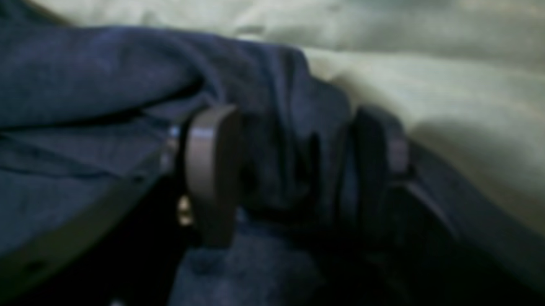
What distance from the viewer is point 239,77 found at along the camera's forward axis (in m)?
0.129

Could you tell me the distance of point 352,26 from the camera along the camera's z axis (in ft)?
0.503

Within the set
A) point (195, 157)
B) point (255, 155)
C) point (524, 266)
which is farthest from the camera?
point (255, 155)

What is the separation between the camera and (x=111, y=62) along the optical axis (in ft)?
0.452

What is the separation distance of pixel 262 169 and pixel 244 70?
0.127 ft

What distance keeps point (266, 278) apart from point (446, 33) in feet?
0.416

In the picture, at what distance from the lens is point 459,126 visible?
5.35 inches

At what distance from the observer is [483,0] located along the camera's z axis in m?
0.141

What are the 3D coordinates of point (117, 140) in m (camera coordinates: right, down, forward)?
(-0.064, -0.005, 0.144)

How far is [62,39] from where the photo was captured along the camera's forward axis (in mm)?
144

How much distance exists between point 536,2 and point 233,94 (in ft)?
0.444

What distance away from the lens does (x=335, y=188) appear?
116 millimetres

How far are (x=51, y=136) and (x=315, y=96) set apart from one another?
112 millimetres

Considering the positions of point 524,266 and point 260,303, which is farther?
point 260,303

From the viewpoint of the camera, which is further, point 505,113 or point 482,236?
point 505,113

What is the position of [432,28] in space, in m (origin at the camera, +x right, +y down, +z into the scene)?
(0.071, -0.055, 0.146)

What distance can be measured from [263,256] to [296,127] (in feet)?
0.156

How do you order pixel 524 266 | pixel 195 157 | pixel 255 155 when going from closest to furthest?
1. pixel 524 266
2. pixel 195 157
3. pixel 255 155

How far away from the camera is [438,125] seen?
13.9 centimetres

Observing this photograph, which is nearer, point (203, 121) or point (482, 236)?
point (482, 236)

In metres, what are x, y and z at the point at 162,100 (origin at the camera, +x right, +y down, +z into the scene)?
(-0.044, -0.021, 0.140)

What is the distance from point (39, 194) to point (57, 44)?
0.207ft

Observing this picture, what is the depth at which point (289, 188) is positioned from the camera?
0.121 m
